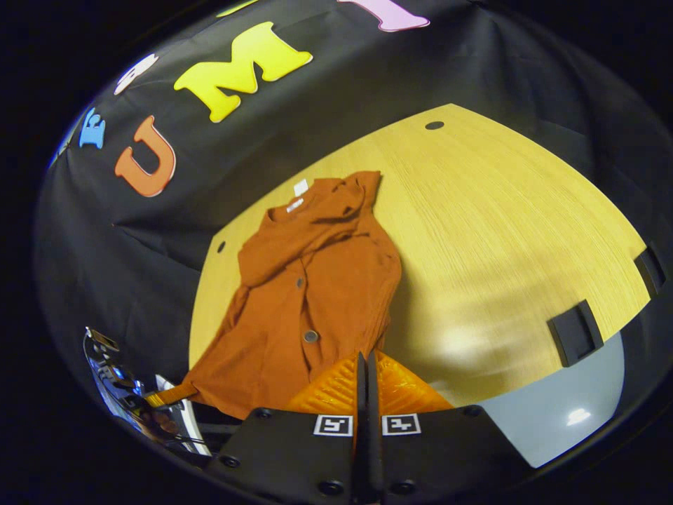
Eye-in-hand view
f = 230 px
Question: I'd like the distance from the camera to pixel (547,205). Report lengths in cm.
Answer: 22 cm.

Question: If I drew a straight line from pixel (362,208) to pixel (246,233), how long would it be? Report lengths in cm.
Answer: Just about 47 cm.

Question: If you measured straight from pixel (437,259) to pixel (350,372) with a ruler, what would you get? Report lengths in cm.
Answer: I get 24 cm.

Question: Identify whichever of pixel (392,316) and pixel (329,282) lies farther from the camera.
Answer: Pixel (329,282), I'd say.

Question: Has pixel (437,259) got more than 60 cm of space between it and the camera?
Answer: no

